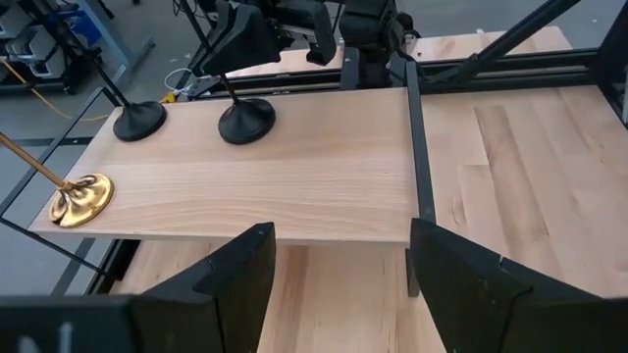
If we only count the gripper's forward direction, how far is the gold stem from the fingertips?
approximately 183 millimetres
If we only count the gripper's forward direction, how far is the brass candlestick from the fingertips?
approximately 208 millimetres
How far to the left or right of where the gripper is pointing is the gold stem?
289 millimetres left
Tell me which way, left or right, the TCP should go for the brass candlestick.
left
